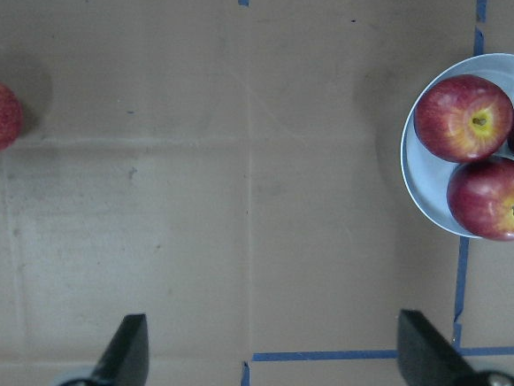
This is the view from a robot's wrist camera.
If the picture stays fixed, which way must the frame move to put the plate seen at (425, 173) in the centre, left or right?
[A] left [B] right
[B]
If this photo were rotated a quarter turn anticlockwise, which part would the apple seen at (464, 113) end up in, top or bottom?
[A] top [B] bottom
[A]
